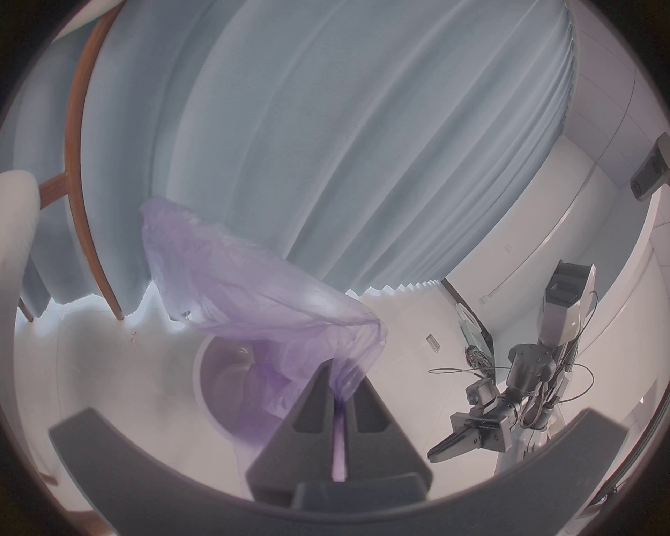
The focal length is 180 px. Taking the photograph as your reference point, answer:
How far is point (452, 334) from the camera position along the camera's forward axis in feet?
4.379

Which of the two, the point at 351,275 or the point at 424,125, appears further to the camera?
the point at 351,275

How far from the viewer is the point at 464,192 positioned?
0.677 metres

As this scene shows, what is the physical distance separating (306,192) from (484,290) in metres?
2.498

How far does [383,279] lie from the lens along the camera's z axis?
99.8 centimetres

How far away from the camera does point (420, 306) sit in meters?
1.346

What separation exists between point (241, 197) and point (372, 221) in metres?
0.394

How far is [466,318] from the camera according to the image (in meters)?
1.695

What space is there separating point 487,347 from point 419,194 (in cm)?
190.3

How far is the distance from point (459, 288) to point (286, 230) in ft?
8.075

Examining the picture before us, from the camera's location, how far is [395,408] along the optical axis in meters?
0.573

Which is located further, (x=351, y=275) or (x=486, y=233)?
(x=486, y=233)

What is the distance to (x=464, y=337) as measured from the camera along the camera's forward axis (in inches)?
57.51

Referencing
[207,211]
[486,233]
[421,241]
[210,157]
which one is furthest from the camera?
[486,233]

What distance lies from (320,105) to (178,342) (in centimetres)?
60.4

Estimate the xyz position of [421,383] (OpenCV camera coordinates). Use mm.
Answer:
(416, 557, 742)

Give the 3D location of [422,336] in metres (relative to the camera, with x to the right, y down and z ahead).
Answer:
(0.551, 0.433, 1.052)

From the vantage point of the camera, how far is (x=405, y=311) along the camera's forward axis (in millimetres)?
1162

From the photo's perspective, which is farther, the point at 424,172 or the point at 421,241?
the point at 421,241

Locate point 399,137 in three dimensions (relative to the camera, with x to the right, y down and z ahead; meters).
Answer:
(0.134, -0.279, 0.321)

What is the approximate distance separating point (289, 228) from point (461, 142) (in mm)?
545

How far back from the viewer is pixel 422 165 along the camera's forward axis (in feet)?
1.481

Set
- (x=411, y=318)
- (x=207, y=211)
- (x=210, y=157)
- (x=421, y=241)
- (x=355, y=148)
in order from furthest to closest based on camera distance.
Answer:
1. (x=411, y=318)
2. (x=421, y=241)
3. (x=355, y=148)
4. (x=207, y=211)
5. (x=210, y=157)
